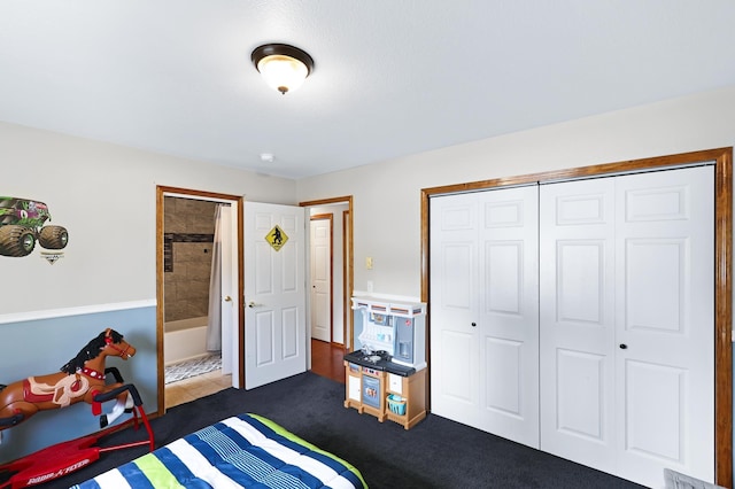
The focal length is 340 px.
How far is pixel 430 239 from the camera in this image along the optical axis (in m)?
3.23

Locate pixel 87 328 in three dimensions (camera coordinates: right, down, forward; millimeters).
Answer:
(-2258, 682, 2777)

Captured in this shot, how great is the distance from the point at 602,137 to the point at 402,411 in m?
2.62

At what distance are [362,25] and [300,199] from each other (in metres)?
3.17

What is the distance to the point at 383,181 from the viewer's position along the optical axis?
11.7 ft

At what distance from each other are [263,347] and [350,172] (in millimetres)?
2211

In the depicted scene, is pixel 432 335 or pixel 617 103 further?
pixel 432 335

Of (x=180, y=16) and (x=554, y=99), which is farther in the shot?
(x=554, y=99)

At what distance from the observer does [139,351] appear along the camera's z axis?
10.1ft

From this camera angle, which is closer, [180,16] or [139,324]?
[180,16]

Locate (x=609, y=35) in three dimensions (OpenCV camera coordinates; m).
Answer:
(1.04, -0.90, 1.47)

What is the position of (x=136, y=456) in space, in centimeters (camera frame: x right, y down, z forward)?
(-170, 156, 253)

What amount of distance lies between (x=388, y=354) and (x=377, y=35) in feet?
8.68

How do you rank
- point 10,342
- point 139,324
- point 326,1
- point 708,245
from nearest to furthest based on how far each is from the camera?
point 326,1
point 708,245
point 10,342
point 139,324

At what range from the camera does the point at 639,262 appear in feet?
7.39

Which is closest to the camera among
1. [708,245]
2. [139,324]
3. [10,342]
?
[708,245]

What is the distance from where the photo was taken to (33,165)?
255 centimetres

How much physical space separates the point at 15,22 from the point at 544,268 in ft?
10.5

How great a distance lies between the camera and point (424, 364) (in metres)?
3.17

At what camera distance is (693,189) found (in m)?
2.08

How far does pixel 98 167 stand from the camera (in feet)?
9.37

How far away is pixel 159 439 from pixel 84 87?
2589mm

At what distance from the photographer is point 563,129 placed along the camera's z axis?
8.21 ft
